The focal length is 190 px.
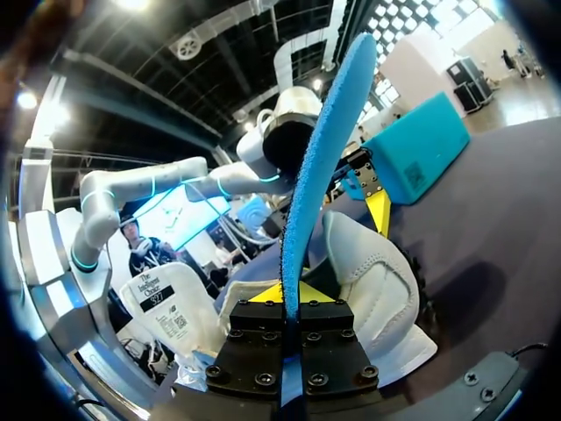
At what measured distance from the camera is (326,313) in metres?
0.074

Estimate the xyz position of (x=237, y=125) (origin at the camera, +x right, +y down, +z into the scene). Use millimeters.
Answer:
(-2243, -3614, 6570)

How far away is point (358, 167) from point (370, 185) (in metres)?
0.029

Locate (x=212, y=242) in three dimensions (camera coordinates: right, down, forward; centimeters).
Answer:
(-186.4, 62.1, 397.7)

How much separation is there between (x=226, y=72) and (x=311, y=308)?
6.068 metres

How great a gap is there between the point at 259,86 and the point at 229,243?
532.0 centimetres

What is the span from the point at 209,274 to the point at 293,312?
3.481m

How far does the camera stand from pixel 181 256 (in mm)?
2611

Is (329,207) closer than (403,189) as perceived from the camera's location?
No

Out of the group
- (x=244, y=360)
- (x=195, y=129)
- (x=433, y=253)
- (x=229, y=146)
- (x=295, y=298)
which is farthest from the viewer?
(x=229, y=146)

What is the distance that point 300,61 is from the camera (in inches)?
191.90

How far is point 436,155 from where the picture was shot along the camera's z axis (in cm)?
27.5

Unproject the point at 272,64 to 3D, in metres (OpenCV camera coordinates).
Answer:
(-0.665, -4.854, 4.434)

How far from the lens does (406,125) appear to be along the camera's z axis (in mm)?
268

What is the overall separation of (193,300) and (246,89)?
6821mm

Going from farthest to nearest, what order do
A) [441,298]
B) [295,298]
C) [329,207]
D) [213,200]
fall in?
[213,200] > [329,207] > [441,298] > [295,298]

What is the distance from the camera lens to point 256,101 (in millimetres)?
5796

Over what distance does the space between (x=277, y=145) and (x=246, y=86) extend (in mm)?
6596

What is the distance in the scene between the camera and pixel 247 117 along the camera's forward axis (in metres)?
6.371

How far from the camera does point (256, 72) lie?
4519mm

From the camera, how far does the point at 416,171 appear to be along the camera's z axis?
10.97 inches

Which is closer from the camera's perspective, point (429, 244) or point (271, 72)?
point (429, 244)

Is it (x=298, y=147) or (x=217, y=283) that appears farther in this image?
(x=217, y=283)
